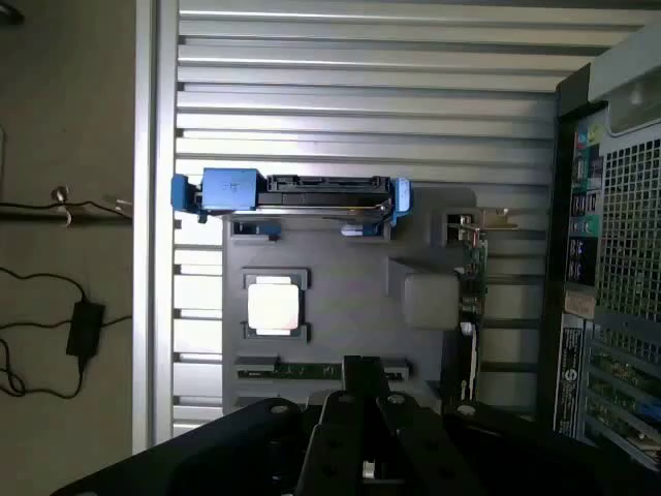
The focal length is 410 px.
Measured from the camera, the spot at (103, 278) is 121.5cm away.
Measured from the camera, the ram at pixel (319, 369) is 34.7cm away.
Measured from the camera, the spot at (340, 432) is 8.9cm away.
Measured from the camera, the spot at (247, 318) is 35.1cm away.
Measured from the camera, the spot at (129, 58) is 119.0cm away.
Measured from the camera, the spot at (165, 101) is 35.7cm away.
